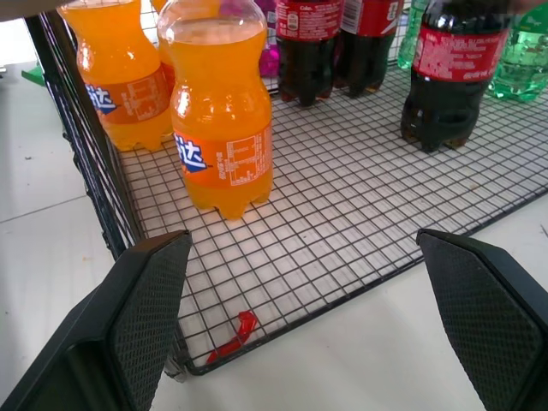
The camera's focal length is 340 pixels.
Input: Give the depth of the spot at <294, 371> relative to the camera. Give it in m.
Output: 0.165 meters
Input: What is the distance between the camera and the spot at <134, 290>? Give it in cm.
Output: 6.8 centimeters
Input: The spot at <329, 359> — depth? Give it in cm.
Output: 16.9 centimeters
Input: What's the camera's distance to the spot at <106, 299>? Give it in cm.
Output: 6.6 centimeters
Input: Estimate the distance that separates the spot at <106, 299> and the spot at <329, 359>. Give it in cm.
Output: 13.3 centimeters
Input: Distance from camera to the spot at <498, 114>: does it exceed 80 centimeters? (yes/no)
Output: No
